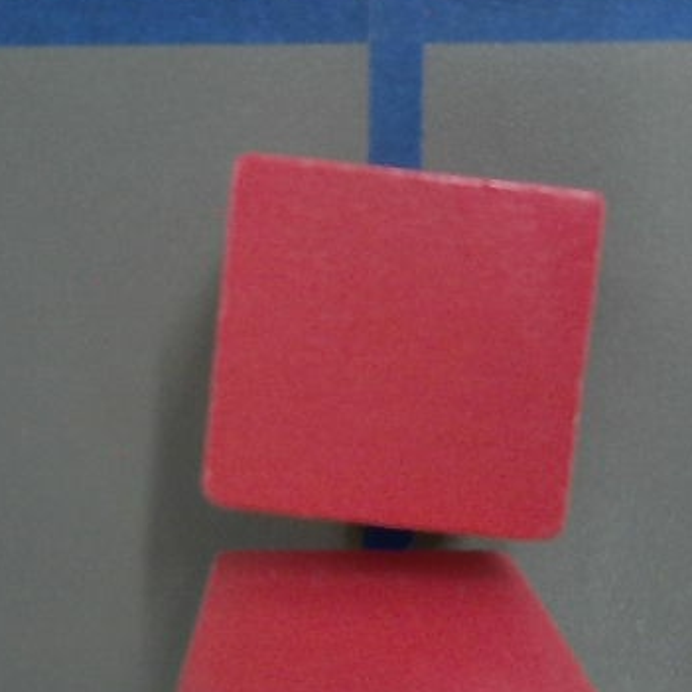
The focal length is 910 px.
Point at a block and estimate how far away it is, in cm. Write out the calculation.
Position in the image: (401, 332)
Endpoints: (217, 328), (583, 369)
Size in the image = √((583 − 217)² + (369 − 328)²) = 368 px
Physical size ≈ 5.1 cm
Depth = focal length × physical size ÷ size in the image = 910 × 5.1 ÷ 368 = 12.6 cm
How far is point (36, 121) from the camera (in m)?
0.174
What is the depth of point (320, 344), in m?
0.126
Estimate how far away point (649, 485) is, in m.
0.176
